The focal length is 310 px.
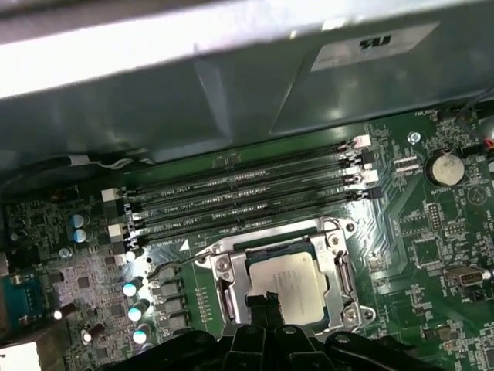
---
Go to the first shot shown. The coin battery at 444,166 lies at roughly 187 mm from the camera.
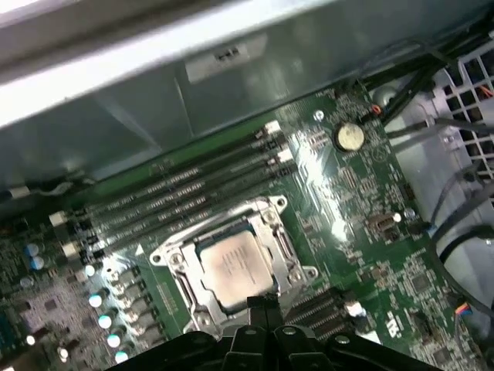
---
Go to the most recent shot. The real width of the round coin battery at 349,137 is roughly 23 mm.
